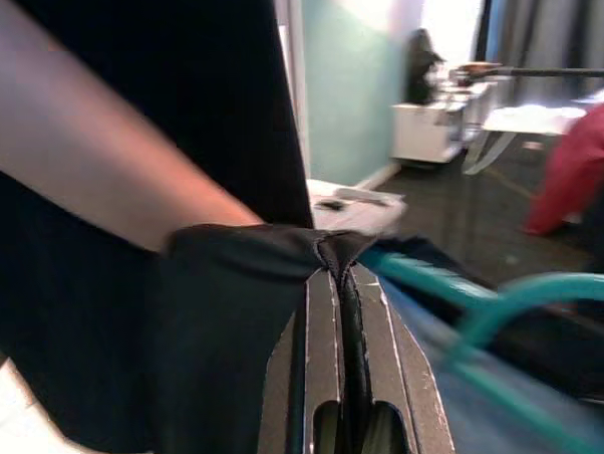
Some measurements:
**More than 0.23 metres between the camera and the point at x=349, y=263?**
nope

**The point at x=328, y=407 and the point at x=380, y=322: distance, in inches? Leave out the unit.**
0.8

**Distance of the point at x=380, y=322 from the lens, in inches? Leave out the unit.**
3.1

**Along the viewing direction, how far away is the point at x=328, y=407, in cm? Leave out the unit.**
6.4

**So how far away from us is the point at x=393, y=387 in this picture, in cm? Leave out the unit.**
6.6

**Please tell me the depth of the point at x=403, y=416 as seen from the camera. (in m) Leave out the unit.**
0.062

